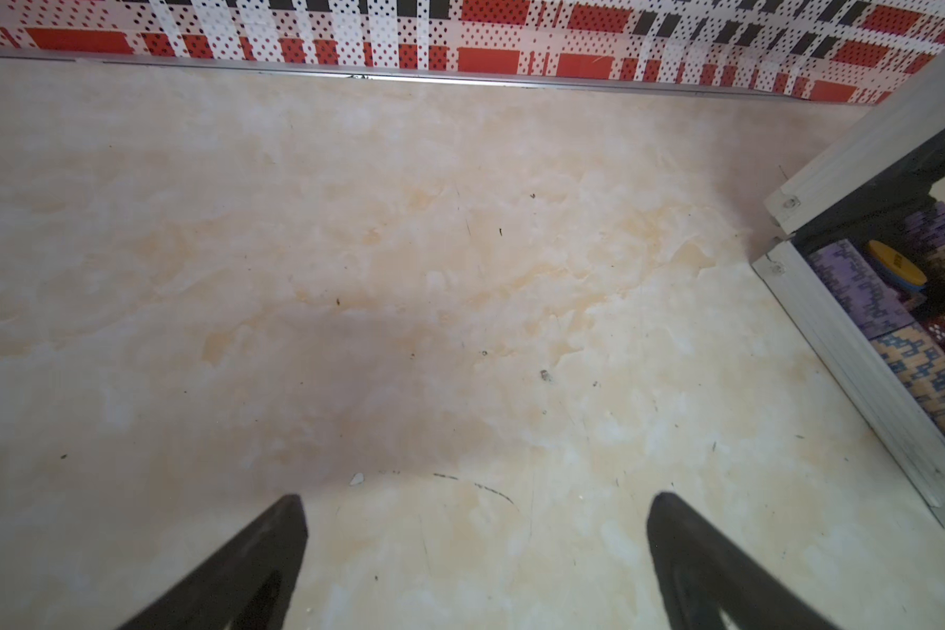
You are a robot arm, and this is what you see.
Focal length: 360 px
State whether the case at column 864, row 383 appears left or right of the gripper. Tell me briefly. -> Hmm, right.
How far forward is the case at column 864, row 383, measured from the fingertips along where the gripper points? Tell me briefly. -> Estimated 14.3 cm.
